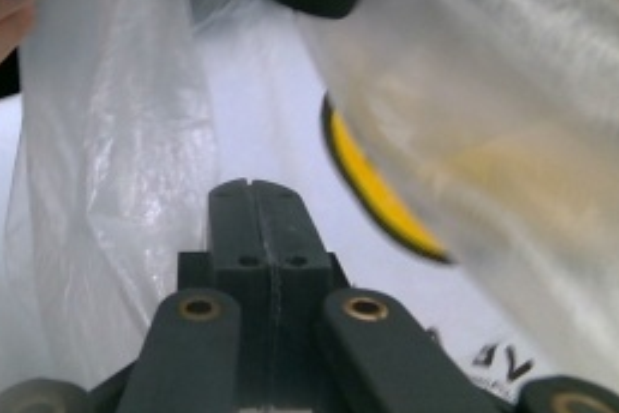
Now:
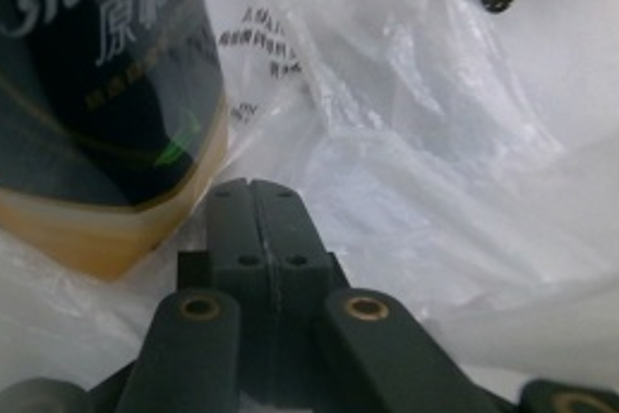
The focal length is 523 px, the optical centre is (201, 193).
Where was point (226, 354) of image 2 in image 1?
on the gripper
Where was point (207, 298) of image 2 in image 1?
on the gripper
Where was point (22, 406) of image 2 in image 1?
on the gripper
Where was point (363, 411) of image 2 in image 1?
on the gripper
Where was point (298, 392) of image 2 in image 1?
on the gripper
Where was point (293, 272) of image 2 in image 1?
on the gripper
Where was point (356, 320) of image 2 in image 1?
on the gripper
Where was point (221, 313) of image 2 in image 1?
on the gripper
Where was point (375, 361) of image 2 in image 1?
on the gripper
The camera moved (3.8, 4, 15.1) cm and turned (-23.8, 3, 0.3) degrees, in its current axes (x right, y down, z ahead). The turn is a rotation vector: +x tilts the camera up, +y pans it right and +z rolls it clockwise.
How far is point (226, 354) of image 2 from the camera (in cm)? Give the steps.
In image 1: it moves with the camera, so can't triangulate
Estimated depth ≈ 6.2 cm
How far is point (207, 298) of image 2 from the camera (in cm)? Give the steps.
In image 1: it moves with the camera, so can't triangulate
Estimated depth ≈ 7.3 cm
